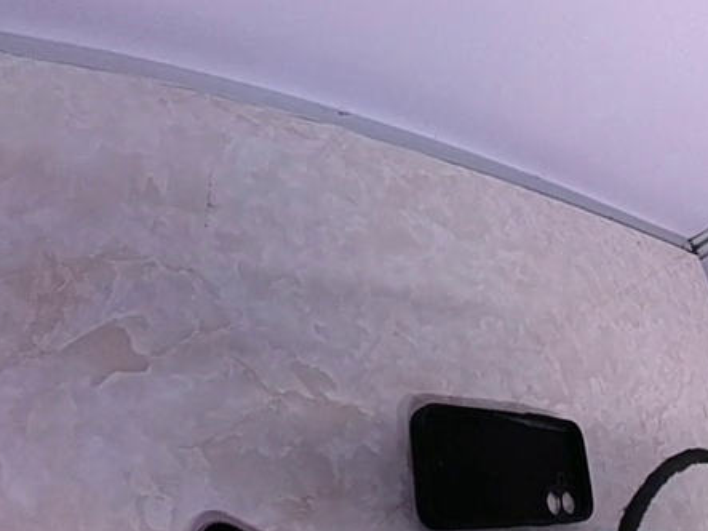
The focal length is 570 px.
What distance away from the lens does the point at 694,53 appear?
0.436 metres

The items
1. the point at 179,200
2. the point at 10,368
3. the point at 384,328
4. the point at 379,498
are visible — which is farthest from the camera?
the point at 384,328

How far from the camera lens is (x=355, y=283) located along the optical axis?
0.355 meters

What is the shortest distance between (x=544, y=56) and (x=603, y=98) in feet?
0.313

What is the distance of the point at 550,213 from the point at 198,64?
1.153 feet

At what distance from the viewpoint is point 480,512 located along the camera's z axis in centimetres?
30.8

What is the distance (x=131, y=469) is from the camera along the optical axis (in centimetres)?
23.0

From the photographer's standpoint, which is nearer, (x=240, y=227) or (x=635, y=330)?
(x=240, y=227)

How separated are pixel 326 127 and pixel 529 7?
7.15 inches

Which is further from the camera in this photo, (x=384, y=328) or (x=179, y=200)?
(x=384, y=328)

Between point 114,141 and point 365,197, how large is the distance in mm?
176

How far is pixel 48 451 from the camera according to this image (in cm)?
21.4

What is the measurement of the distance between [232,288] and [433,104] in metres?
0.265

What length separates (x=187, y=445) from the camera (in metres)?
0.250

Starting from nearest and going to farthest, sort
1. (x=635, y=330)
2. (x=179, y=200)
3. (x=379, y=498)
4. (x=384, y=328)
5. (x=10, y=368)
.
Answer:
(x=10, y=368)
(x=379, y=498)
(x=179, y=200)
(x=384, y=328)
(x=635, y=330)

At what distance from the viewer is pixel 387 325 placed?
351 millimetres

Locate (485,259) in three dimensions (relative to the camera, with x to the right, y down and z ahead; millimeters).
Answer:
(103, -5, 437)

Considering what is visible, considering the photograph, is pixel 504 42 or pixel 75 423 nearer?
pixel 75 423

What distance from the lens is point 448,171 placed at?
0.470 m

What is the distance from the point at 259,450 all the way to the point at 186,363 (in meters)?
0.056

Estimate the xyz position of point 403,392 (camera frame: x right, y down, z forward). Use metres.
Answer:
(0.029, 0.076, 0.331)

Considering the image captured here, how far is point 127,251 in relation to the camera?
0.284 metres

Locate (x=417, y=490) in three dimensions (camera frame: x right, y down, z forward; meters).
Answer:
(0.035, 0.126, 0.298)
